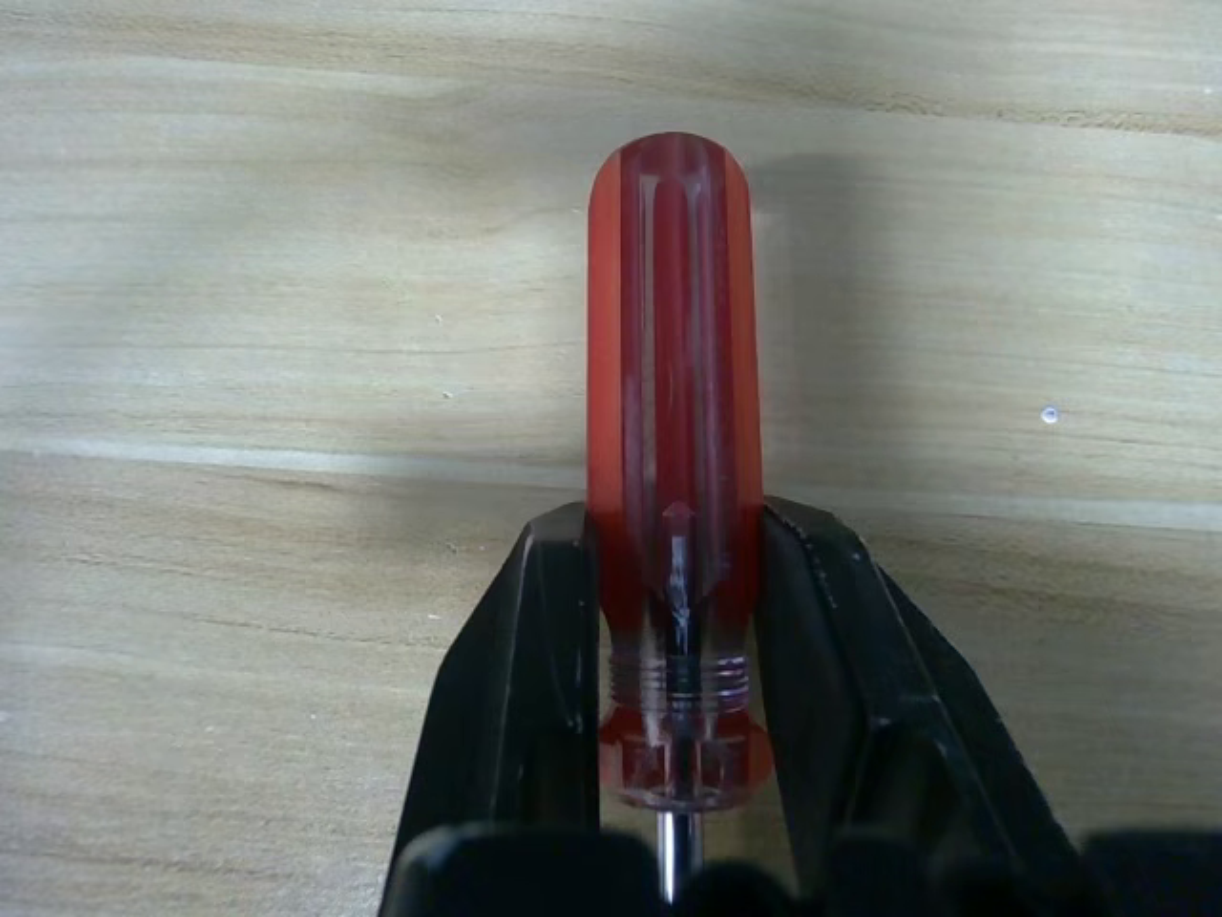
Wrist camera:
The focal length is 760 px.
### What's the red-handled screwdriver at (671, 495)'s width, in cm? A rough figure will do.
2

### I'd like the distance from the camera to the red-handled screwdriver at (671, 495). I need it in cm. A rough figure will do.
9

### What's the physical length of the red-handled screwdriver at (671, 495), in cm? A rough figure will do.
9

